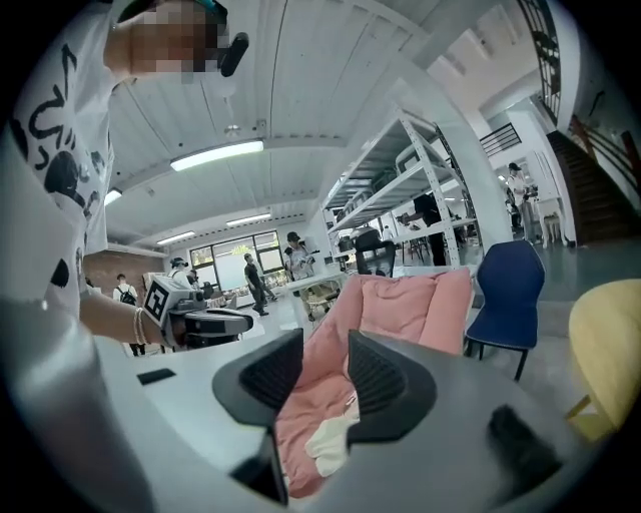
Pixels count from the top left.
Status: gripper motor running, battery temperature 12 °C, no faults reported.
Checking: how far is the armchair located at (401,301) from my camera right now in feet?

Approximately 1.8 ft.

Along the viewing direction, how far away is the spot at (231,157) in feet?

Approximately 6.6 ft.

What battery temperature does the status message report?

The battery temperature is 12 °C.

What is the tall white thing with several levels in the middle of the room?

It is a metal shelving rack.

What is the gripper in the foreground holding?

Nothing, its jaws are open.

Is the distance from the camera to the spot at (216,280) smaller than the distance from the camera to the spot at (376,234)? (Y/N)

N.

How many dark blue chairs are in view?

There is one dark blue chair.

Would the spot at (359,149) be farther from the viewpoint than the spot at (439,313)? (Y/N)

Y.

